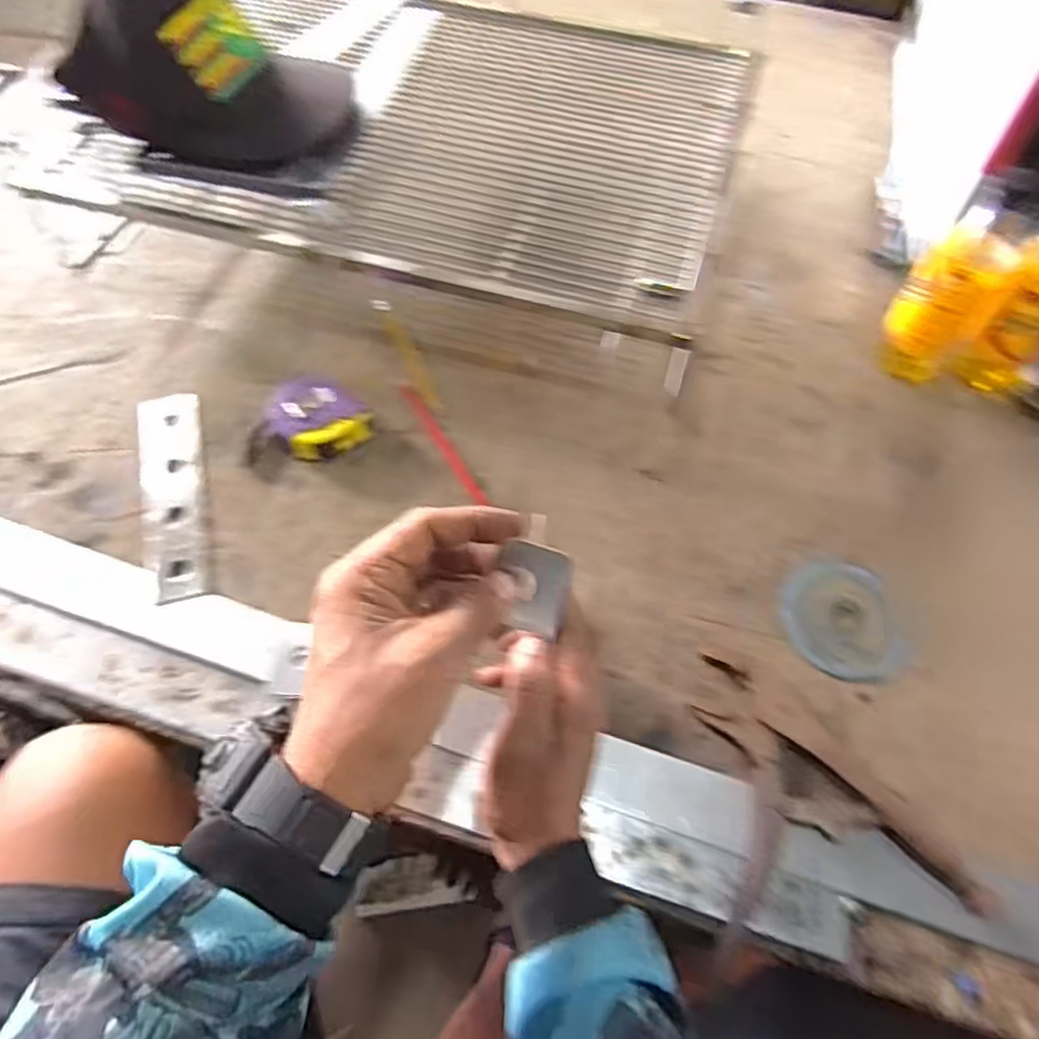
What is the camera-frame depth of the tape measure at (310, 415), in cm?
60.5
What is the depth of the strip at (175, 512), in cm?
58.4
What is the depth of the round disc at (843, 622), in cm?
53.5
